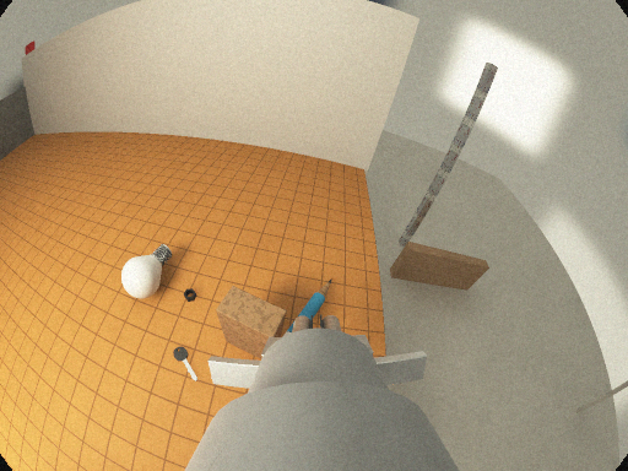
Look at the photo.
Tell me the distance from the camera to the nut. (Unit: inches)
12 in
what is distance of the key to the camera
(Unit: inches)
9 in
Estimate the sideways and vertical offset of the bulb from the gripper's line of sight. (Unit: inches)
9 in left, then 1 in up
